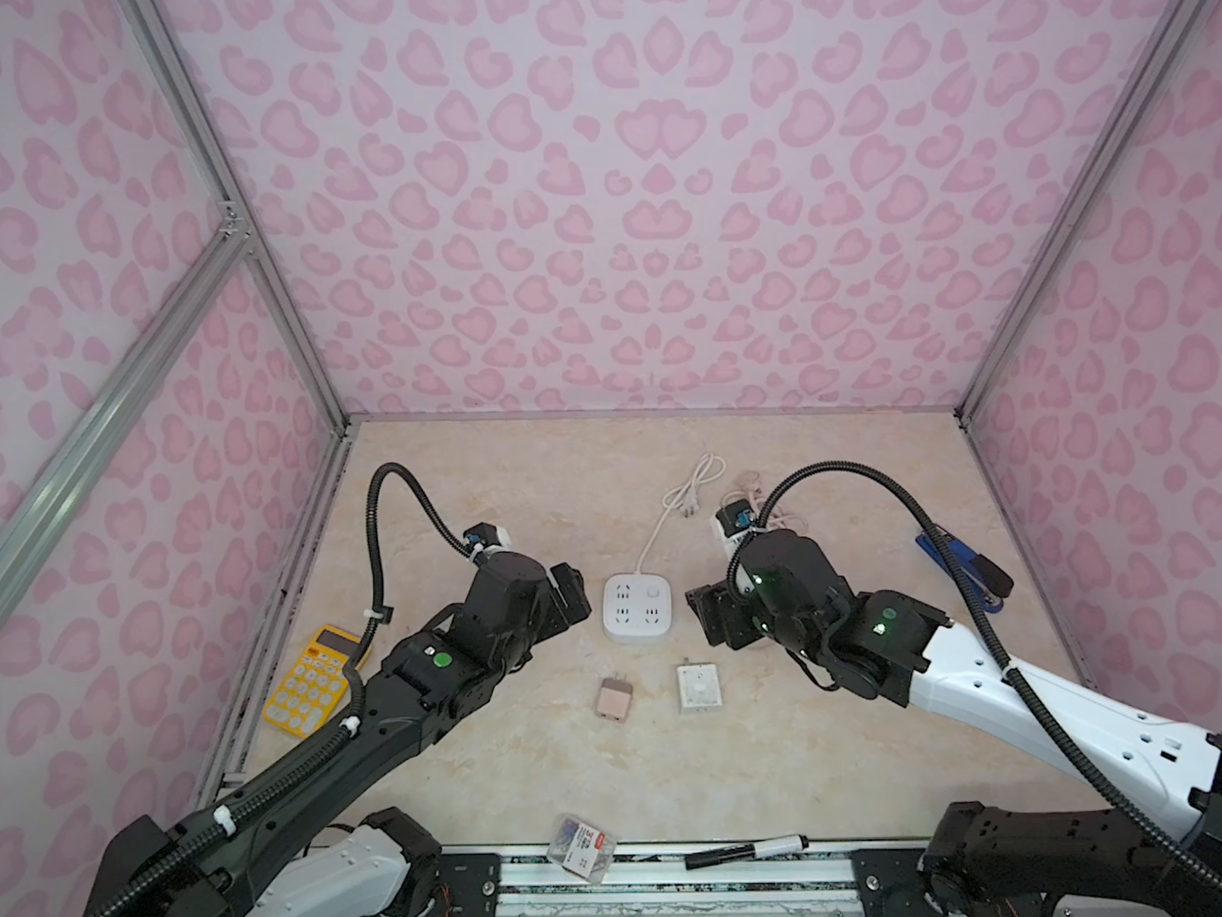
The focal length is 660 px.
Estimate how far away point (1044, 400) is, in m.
1.07
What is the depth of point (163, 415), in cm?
82.6
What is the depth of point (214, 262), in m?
0.87
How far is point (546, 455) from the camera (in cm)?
117.5
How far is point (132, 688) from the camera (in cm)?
77.1
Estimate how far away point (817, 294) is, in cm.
107.5
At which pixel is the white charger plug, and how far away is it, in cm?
(699, 684), 87.6 cm
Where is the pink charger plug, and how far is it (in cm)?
(615, 693), 88.1 cm
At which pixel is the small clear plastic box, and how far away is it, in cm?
(577, 845), 75.7 cm
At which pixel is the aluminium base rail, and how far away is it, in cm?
(811, 895), 75.5 cm
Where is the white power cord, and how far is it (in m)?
(676, 497), 1.094 m
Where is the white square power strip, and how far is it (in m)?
(637, 607), 0.951 m
